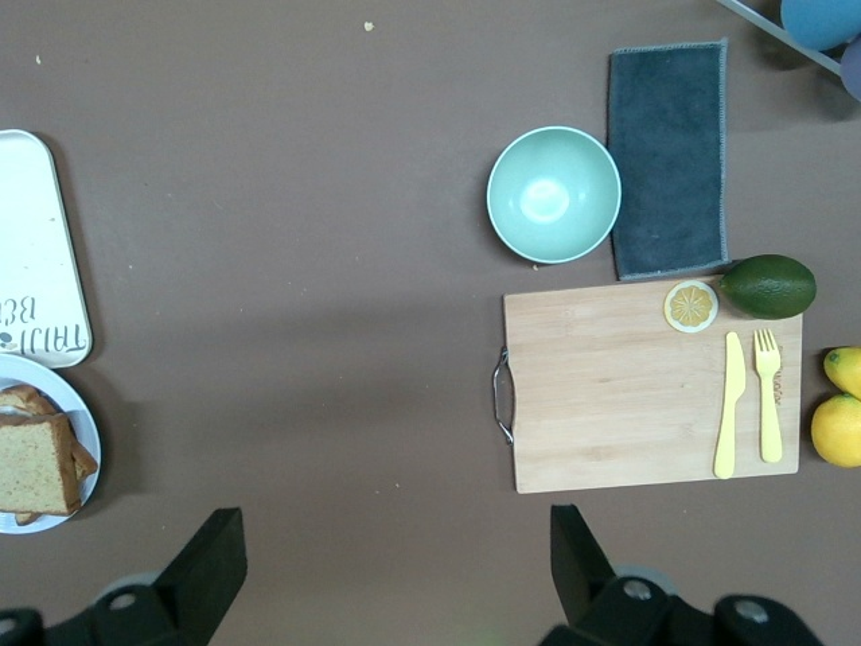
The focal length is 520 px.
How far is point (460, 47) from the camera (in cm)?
54.4
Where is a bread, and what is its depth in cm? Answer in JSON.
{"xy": [36, 477], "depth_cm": 55.7}
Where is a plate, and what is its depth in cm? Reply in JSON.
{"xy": [16, 369], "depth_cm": 57.8}
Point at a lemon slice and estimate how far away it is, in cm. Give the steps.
Position in the image: (692, 302)
Edge pixels: (663, 306), (717, 306)
Apparent size = 717 - 663 = 54 px
Physical size ≈ 5.9 cm
Distance = focal length · physical size / apparent size = 520 · 5.9 / 54 = 56.8 cm
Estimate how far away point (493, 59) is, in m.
0.546
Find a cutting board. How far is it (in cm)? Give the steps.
Position in the image: (620, 390)
Edge pixels: (514, 392), (800, 372)
Apparent size = √((800 - 514)² + (392 - 372)²) = 287 px
Physical size ≈ 32.6 cm
Distance = focal length · physical size / apparent size = 520 · 32.6 / 287 = 59.1 cm
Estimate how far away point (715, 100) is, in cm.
54.6
